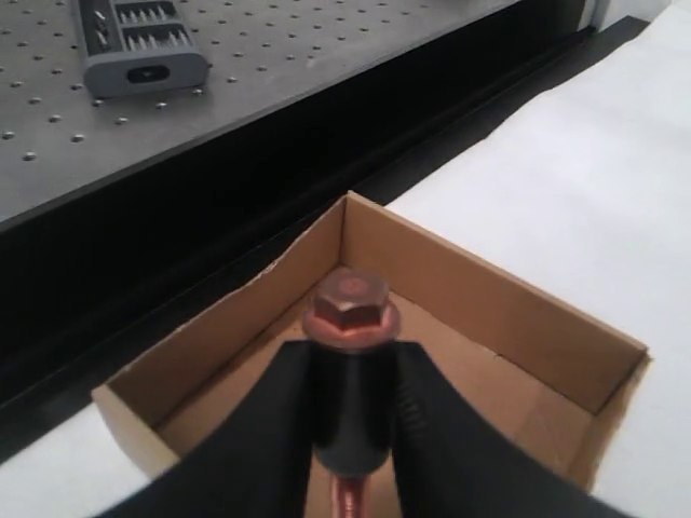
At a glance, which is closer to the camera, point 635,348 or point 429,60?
point 635,348

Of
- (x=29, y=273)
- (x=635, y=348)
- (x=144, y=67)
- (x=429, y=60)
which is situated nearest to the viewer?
(x=635, y=348)

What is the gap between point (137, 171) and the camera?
0.27 meters

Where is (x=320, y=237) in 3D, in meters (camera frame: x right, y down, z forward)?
(-0.013, 0.001, 0.265)

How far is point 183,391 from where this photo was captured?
0.762 ft

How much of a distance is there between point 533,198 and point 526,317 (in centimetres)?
13.8

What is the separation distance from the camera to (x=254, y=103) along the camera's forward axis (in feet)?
1.04

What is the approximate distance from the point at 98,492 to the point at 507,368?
0.604 ft

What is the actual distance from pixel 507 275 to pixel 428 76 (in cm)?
22.8

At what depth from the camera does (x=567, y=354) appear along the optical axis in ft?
0.77

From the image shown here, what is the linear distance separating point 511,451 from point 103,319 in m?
0.26

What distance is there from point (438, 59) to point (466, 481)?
38.9 cm

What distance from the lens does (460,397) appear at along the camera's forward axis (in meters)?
0.09

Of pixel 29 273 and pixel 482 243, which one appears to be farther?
pixel 482 243

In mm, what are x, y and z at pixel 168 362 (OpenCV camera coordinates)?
(-71, 51, 215)

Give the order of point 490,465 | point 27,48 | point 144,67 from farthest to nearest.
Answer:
point 27,48 → point 144,67 → point 490,465

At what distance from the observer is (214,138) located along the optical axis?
289mm

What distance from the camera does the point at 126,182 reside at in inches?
10.33

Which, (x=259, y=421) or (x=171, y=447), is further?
(x=171, y=447)

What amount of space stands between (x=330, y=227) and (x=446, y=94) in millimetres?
229

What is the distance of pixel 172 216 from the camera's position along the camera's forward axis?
0.956 feet

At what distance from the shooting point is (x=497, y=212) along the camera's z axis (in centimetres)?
34.1

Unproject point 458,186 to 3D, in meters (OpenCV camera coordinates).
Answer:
(0.075, -0.034, 0.358)
